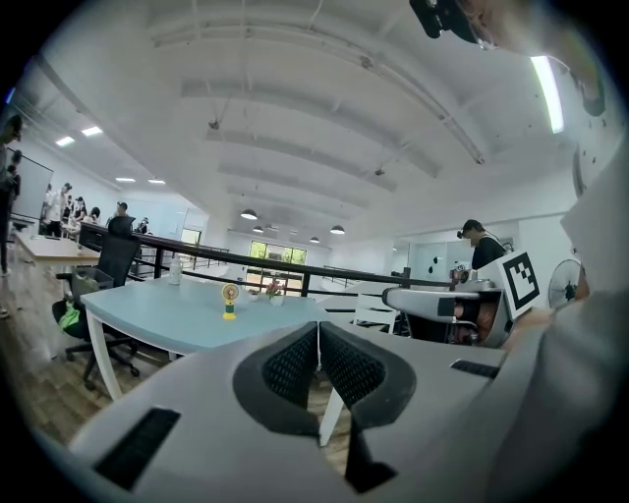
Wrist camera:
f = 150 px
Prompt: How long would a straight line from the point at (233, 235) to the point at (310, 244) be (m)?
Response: About 3.528 metres apart.

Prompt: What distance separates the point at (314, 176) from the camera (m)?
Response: 4.214 metres, roughly.

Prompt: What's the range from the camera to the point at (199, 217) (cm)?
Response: 437.1 centimetres, roughly.

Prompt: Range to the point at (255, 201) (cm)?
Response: It's 595.1 centimetres away.

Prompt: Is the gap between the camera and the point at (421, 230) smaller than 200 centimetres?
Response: No.

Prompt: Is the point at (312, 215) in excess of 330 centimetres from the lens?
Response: Yes.

